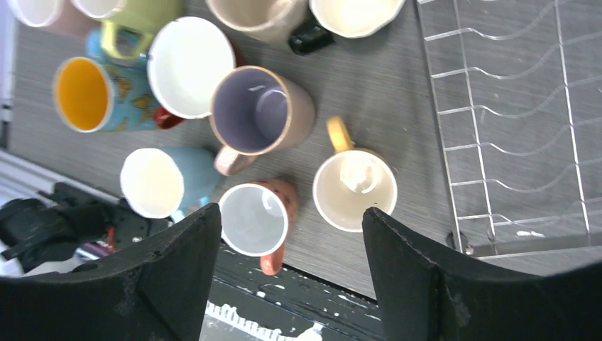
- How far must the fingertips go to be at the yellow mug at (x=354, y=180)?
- ~0.209 m
